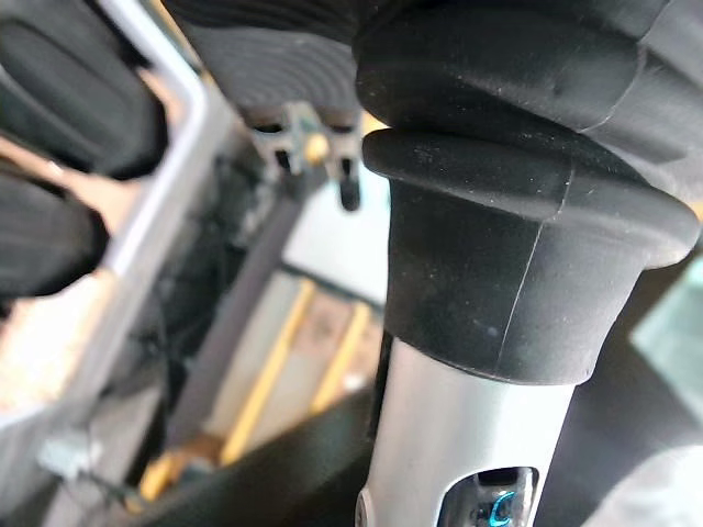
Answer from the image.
Query: i need the depth for the surface at [393, 31]
Give it in mm. Format: JSON
Result: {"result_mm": 56}
Query: the surface at [353, 97] or the surface at [553, 275] nearer to camera
Format: JSON
Result: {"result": "surface at [553, 275]"}
Query: Which is closer to where the photo was taken from, the surface at [673, 249] or the surface at [424, 393]? Format: JSON
Result: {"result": "surface at [673, 249]"}
Query: Estimate depth: the surface at [506, 395]. Give it in mm. Format: JSON
Result: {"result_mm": 81}
Query: What's the as-the-crow-flies distance from the surface at [588, 321] to the surface at [553, 275]? Give it in mm. Format: JSON
Result: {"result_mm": 17}
Query: From this vantage point, how far off is the surface at [588, 321]? Give it in mm. Format: JSON
Result: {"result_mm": 76}
Query: What's the straight distance from the surface at [506, 395] over to the surface at [353, 97]? Give it in mm. Format: JSON
Result: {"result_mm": 91}
